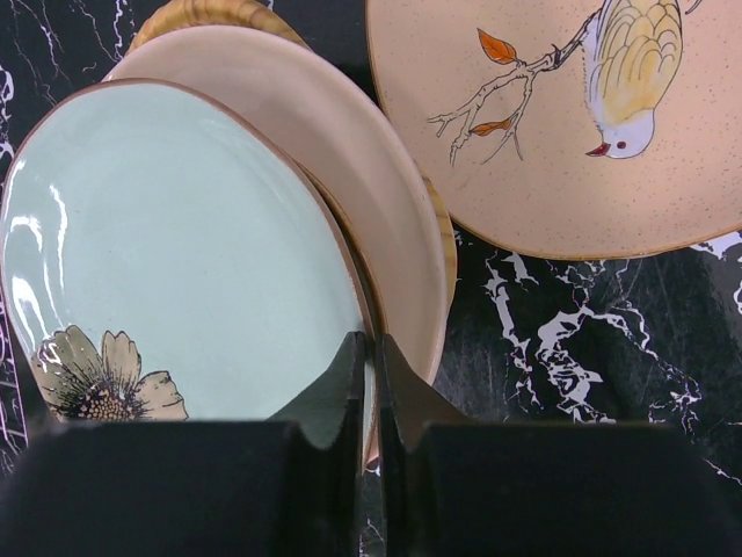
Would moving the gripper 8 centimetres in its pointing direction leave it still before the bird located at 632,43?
yes
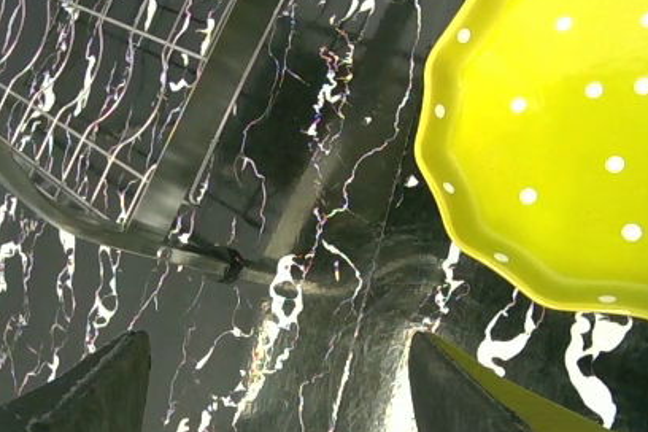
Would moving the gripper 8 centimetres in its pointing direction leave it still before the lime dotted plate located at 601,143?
yes
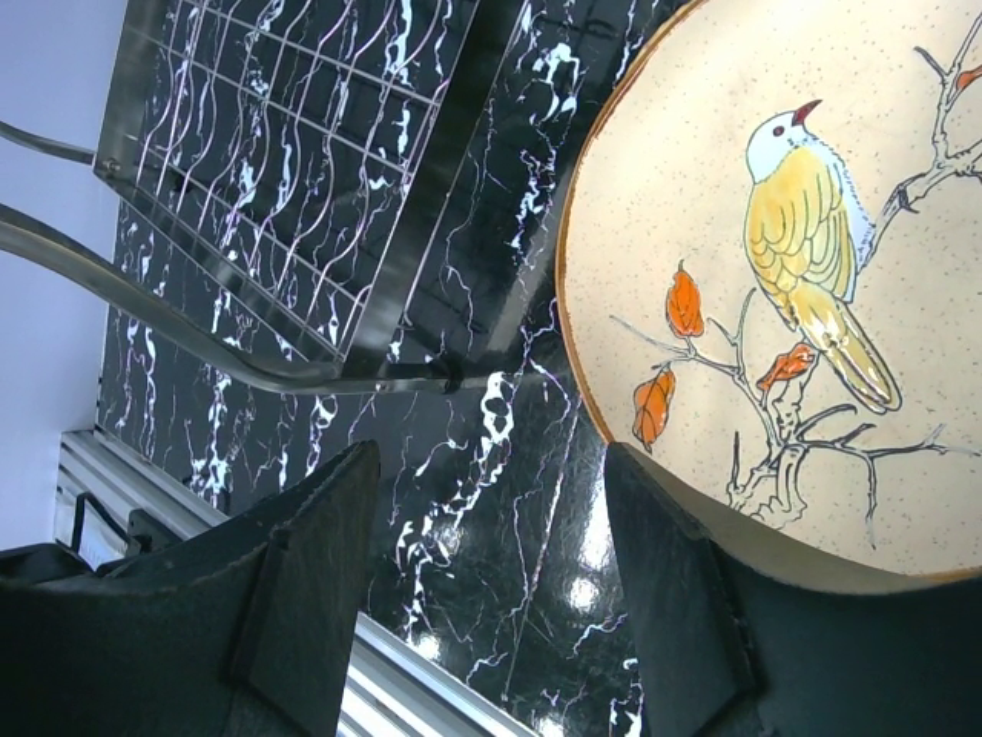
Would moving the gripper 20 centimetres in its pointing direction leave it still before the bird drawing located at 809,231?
no
